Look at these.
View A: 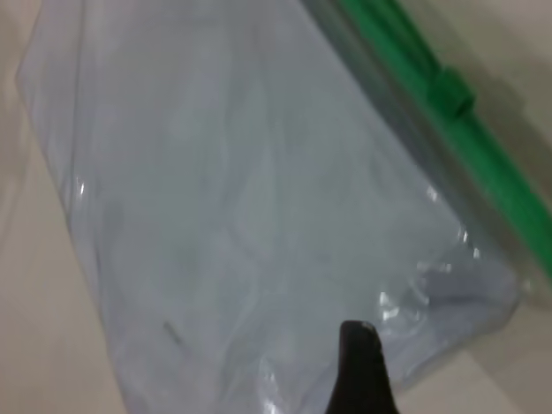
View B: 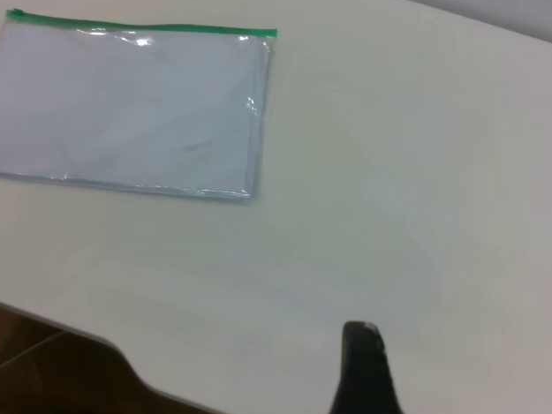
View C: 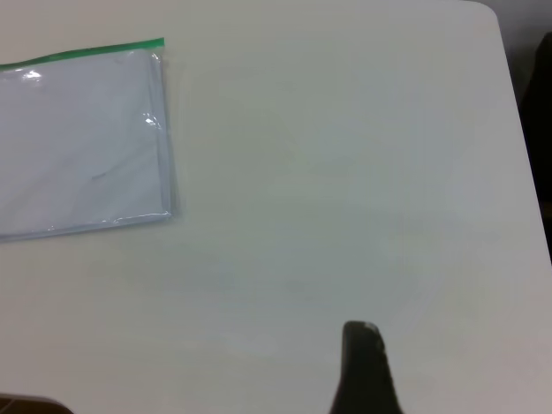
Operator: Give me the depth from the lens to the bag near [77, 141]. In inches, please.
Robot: 21.8 in
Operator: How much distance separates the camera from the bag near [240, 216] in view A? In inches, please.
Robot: 8.8 in
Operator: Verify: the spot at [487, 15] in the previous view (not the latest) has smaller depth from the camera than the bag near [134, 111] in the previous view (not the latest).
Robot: no
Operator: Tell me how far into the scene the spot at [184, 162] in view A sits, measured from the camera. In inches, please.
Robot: 10.0 in
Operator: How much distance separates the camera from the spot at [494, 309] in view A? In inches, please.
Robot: 6.1 in
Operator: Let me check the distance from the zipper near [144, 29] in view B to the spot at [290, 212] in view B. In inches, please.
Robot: 11.6 in
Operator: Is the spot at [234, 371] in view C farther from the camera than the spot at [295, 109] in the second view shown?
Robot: no
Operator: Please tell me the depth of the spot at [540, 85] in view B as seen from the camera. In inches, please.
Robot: 25.4 in
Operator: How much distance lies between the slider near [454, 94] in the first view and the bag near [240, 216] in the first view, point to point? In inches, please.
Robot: 3.9 in
